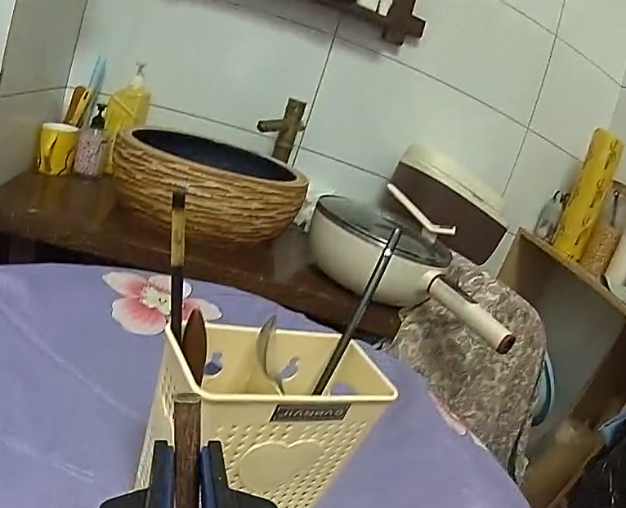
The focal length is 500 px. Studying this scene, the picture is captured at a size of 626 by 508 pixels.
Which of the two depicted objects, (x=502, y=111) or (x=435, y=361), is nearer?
(x=435, y=361)

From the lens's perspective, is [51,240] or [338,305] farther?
[338,305]

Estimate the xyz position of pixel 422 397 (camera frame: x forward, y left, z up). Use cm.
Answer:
(61.4, -14.5, -17.5)

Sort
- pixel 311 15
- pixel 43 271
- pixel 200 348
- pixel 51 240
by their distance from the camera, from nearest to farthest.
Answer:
pixel 200 348
pixel 43 271
pixel 51 240
pixel 311 15

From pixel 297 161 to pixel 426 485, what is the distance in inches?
35.99

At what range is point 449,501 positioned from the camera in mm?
450

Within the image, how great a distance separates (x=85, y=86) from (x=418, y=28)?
80.2 centimetres

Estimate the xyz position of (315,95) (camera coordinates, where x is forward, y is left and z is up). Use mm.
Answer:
(1193, -21, 387)

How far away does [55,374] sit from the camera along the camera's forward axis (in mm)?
408

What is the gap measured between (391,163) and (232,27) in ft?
1.688

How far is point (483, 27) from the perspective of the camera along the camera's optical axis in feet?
3.914

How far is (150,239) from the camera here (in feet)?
2.675

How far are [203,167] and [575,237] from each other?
995 mm

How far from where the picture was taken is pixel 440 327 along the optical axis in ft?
3.020

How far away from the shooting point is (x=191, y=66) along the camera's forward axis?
1.118m

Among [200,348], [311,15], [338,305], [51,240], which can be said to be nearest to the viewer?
[200,348]

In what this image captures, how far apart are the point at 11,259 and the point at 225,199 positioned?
391mm

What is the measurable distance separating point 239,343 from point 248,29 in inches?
39.22

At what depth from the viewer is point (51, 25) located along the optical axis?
850mm

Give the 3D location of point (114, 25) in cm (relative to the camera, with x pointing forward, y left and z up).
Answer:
(105.0, 43.5, 56.3)

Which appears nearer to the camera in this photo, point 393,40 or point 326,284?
point 326,284

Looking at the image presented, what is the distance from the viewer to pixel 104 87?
3.580 feet

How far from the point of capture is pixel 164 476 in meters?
0.094
